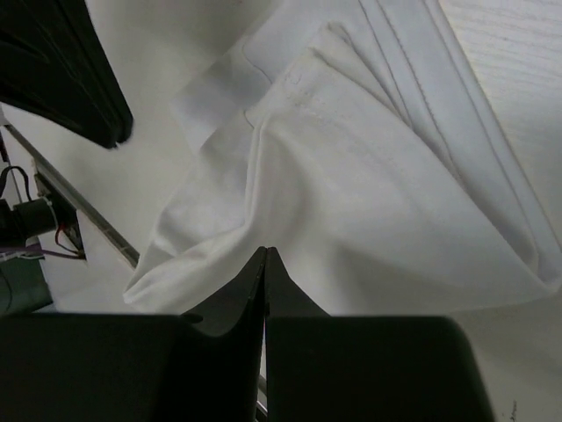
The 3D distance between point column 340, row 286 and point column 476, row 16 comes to 12.7 cm.
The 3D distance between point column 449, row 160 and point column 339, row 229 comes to 5.8 cm.
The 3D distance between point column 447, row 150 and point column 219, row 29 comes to 15.8 cm.
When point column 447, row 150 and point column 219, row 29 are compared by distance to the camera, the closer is point column 447, row 150.
